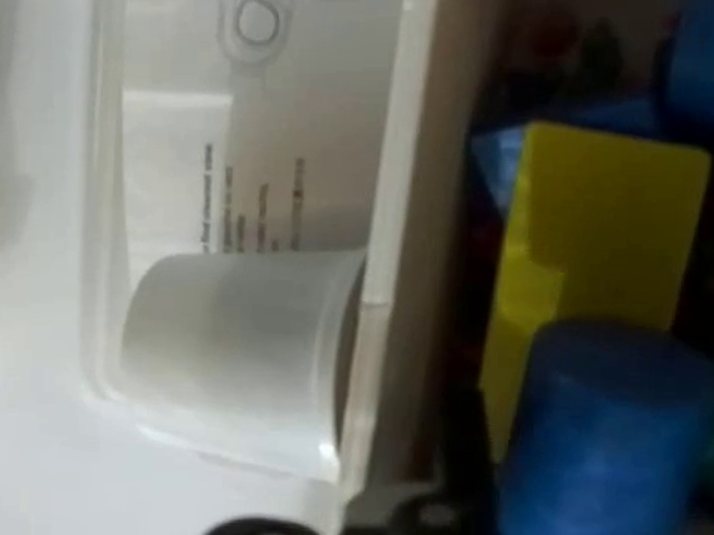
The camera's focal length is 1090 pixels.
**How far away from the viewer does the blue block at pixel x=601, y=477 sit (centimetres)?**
15.5

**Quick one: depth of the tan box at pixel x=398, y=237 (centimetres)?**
15.1

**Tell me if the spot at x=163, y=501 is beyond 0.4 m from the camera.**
no

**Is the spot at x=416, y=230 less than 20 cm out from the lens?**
yes

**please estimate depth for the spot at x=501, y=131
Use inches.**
6.8

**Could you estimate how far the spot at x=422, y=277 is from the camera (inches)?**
6.6

